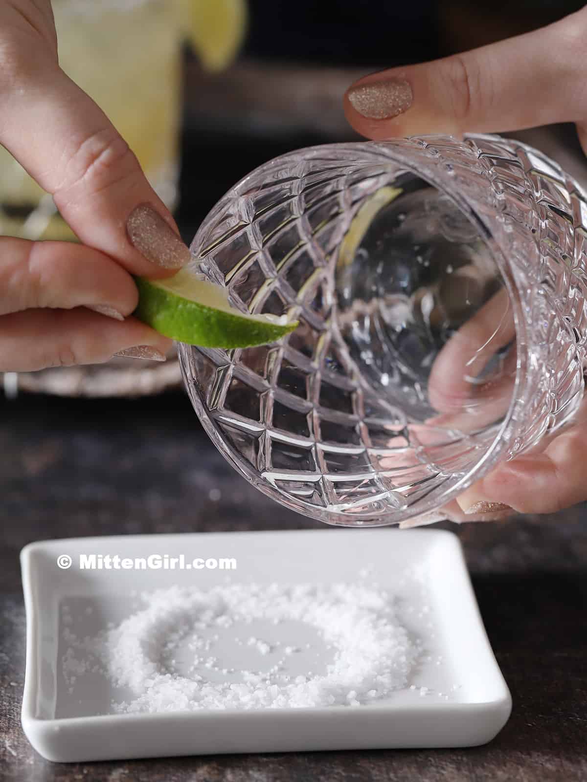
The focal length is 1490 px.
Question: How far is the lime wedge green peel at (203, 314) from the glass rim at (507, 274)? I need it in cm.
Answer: The distance is about 6.7 cm.

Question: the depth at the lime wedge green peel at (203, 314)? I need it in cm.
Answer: The camera is 32.6 cm from the lime wedge green peel at (203, 314).

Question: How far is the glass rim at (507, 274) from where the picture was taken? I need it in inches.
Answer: Maybe 12.8 in.

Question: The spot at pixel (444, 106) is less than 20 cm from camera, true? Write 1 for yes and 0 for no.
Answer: 0

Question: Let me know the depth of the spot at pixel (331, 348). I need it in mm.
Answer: 430 mm, roughly.

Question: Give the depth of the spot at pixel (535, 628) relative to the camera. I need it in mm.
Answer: I'd estimate 411 mm.

